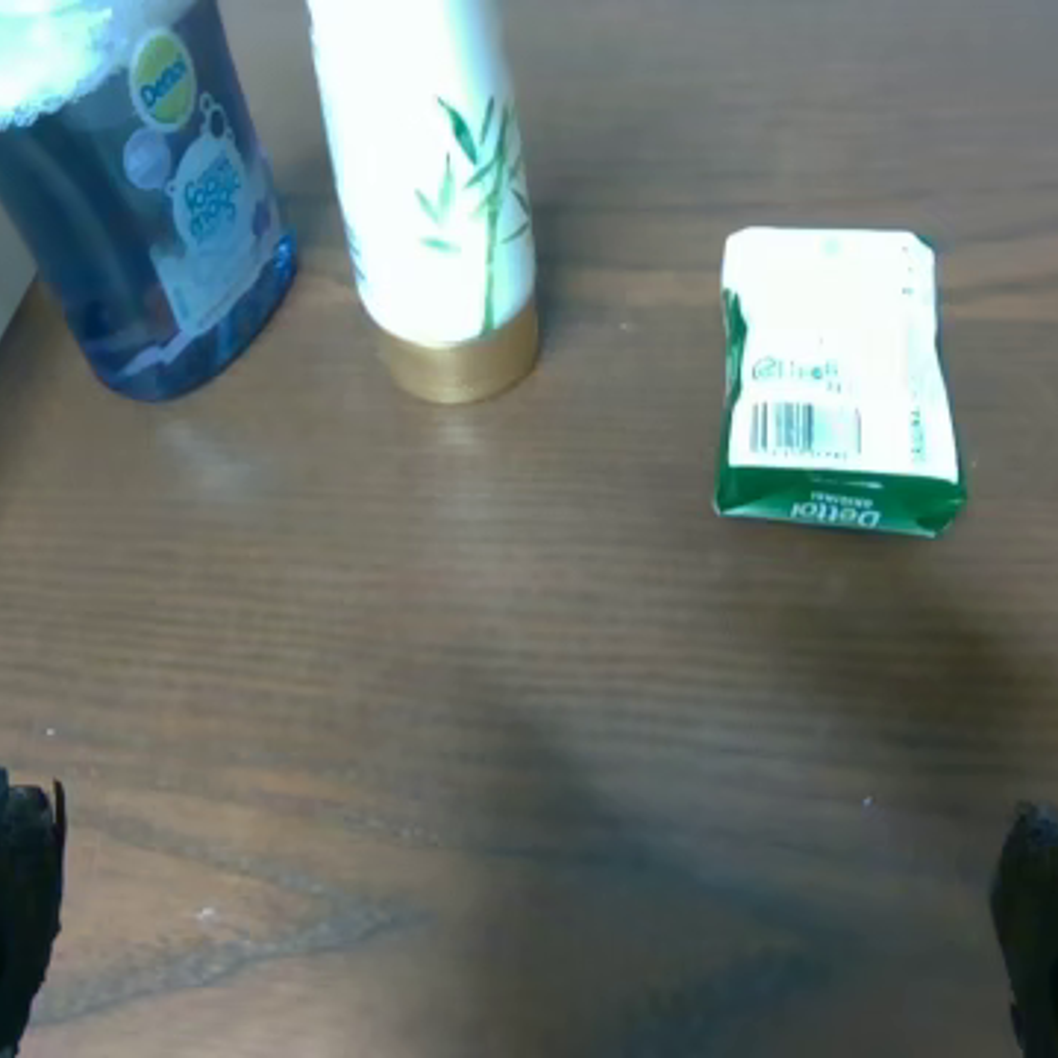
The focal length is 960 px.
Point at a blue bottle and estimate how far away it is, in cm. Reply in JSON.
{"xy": [83, 98], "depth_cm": 21.5}
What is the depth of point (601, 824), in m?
0.202
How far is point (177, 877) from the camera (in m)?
0.201
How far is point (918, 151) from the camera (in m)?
0.327
